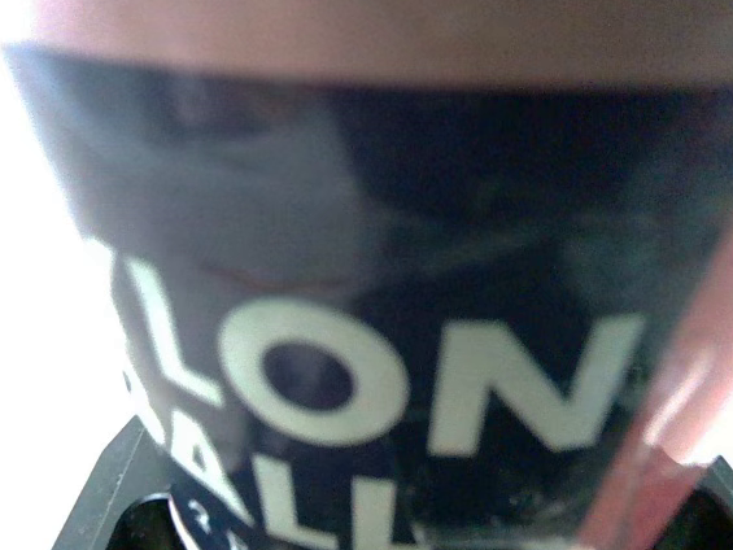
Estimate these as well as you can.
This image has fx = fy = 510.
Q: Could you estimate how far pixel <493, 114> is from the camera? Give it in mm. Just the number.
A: 38
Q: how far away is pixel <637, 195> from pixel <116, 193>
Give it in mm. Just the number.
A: 46
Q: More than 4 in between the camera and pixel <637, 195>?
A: No.
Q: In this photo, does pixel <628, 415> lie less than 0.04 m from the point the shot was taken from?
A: No.
